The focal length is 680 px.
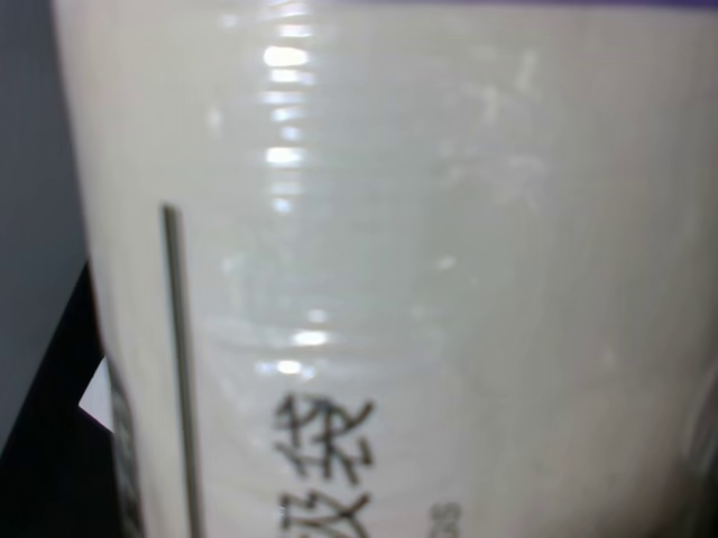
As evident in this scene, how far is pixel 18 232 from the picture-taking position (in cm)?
51.5

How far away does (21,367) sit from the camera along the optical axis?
51.1 cm

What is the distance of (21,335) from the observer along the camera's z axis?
514 mm
